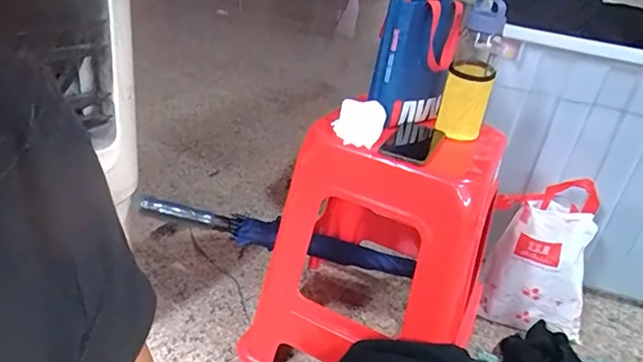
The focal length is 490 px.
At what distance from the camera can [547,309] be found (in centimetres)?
109.5

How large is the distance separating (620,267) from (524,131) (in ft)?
1.576

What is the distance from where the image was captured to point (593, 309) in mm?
1238

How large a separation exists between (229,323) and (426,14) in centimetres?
72.7

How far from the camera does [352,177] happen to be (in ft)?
2.524

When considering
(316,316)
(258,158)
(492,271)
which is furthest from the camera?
(258,158)

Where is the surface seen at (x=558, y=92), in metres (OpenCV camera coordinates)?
(0.493, -0.184, 1.025)

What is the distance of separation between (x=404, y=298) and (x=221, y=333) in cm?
43.5

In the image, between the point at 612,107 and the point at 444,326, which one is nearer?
the point at 444,326

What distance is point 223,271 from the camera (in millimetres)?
1180

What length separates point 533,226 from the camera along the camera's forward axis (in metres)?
1.024

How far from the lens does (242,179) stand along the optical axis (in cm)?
155.0

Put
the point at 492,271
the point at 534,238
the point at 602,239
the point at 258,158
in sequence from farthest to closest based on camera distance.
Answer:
the point at 258,158
the point at 602,239
the point at 492,271
the point at 534,238

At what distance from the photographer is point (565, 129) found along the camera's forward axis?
108.2 centimetres

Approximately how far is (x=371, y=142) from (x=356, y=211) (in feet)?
1.306

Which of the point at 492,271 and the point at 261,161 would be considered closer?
the point at 492,271

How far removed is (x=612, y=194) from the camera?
124.3 cm

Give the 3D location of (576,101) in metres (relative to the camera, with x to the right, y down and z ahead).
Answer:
(0.538, -0.169, 1.036)

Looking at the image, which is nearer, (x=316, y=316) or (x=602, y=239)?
(x=316, y=316)

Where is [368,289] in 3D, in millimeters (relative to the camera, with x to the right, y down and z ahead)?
(114, 265, 1203)

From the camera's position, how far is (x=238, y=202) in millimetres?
1449

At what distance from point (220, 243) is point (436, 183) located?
2.320 ft

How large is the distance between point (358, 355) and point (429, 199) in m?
0.299
